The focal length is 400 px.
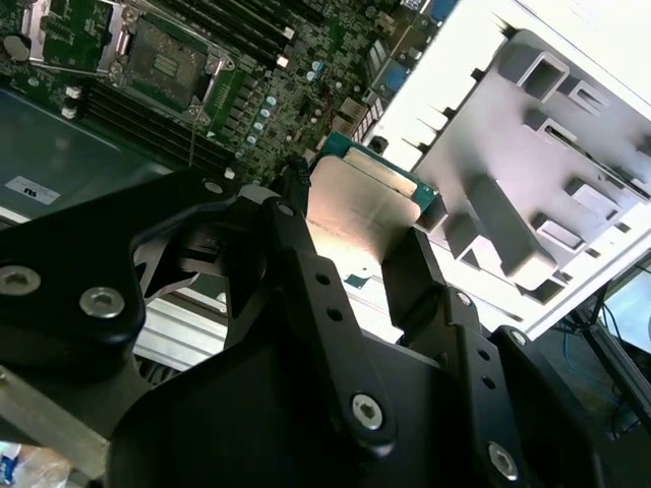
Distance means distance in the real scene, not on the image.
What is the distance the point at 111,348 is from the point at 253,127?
1.072 feet

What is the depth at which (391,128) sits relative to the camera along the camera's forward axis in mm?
215

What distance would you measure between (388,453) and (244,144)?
351mm

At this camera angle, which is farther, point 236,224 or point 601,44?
point 601,44

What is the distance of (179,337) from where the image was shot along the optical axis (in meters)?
0.561

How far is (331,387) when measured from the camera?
2.57 inches

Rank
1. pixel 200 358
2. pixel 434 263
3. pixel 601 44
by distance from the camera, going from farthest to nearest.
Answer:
pixel 200 358 → pixel 601 44 → pixel 434 263

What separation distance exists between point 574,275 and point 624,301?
1.170m

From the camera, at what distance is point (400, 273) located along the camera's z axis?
150 mm

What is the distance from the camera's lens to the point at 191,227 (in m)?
0.101

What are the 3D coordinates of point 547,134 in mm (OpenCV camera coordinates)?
(197, -93, 352)

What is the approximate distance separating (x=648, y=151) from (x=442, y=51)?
305 mm

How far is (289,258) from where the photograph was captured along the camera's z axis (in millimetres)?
92

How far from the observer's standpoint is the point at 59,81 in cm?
35.4

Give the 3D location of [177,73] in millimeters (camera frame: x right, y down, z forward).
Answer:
(-126, -144, 345)

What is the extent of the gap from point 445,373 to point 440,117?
0.331m

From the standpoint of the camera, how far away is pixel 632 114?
36.2 cm

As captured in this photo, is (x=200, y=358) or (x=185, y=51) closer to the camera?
(x=185, y=51)

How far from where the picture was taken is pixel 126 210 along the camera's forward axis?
8.7 centimetres

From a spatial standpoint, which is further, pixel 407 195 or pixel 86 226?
pixel 407 195

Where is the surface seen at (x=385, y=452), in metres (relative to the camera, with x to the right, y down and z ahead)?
(0.009, 0.032, 0.061)

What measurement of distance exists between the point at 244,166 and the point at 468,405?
0.344 metres

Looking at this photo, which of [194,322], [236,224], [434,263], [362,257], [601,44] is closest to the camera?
[236,224]
